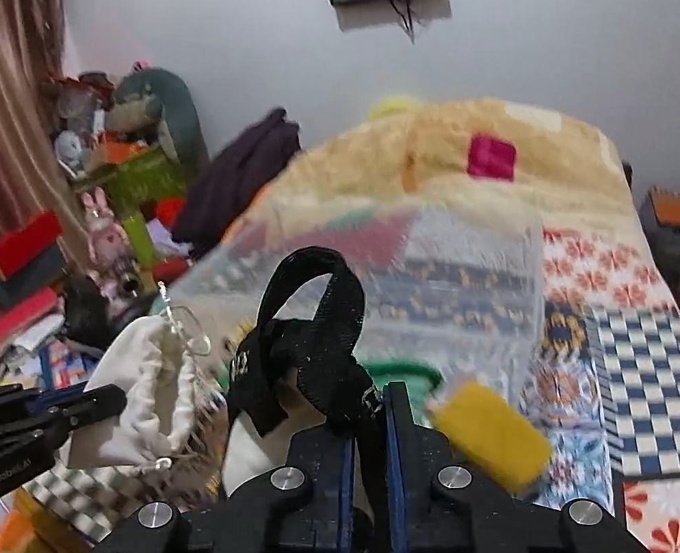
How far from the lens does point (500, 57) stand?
1.256 metres

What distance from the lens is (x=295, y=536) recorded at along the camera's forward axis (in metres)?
0.065

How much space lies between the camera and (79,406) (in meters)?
0.194

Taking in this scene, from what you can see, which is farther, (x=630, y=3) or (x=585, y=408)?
(x=630, y=3)

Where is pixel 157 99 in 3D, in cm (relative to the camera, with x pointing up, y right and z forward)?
(77.6, -80.2, 161.7)

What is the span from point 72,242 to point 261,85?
1081mm

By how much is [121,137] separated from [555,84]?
1.803 meters

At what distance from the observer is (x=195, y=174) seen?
184.1 cm

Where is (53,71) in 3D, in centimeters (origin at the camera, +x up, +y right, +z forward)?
(108.1, -150.9, 164.2)

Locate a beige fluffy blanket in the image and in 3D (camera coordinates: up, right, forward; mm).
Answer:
(442, 148), at (228, 180, 710)

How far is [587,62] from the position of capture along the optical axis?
3.742 feet

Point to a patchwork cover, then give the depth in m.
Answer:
(668, 374), 0.235 m

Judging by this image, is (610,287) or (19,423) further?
(610,287)

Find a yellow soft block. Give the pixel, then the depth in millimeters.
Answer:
(490,443), 194 millimeters

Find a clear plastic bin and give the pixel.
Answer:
(442, 278)

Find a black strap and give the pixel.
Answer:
(305, 346)

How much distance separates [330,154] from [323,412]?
801mm

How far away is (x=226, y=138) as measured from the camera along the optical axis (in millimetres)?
1803

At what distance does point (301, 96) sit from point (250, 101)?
0.237 metres

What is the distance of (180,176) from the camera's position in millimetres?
1759

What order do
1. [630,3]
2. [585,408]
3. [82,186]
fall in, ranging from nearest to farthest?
1. [585,408]
2. [630,3]
3. [82,186]

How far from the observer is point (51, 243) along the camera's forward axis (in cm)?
108.2
